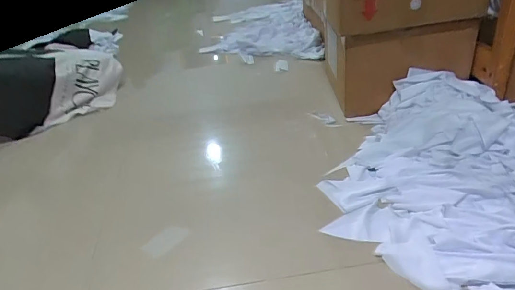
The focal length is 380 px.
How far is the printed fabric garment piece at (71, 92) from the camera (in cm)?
132.1
